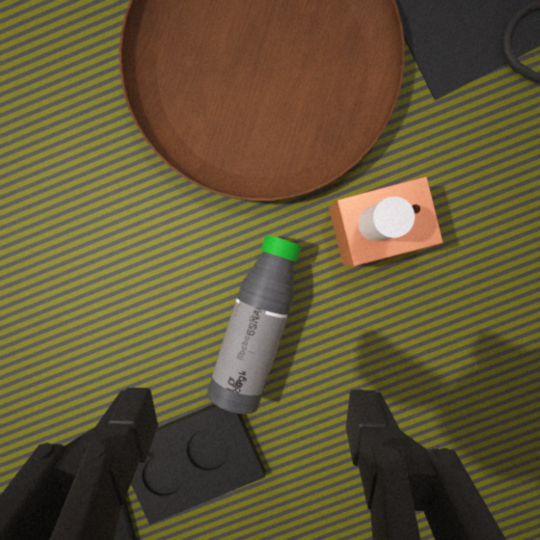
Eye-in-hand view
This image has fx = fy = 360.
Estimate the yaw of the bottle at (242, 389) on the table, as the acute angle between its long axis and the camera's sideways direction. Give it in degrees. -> 72
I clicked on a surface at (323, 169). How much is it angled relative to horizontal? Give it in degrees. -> 28
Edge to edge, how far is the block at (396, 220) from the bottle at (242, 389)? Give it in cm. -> 3.2
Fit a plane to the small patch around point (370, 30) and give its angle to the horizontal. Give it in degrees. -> 24
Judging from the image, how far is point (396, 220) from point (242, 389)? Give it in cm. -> 16.1
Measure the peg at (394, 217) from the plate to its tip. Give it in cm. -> 4.2
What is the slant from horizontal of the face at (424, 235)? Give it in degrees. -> 0
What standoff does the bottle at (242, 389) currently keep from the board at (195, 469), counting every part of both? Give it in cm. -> 0.6
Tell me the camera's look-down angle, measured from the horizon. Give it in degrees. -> 88
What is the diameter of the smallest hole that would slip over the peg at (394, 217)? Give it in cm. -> 2.5
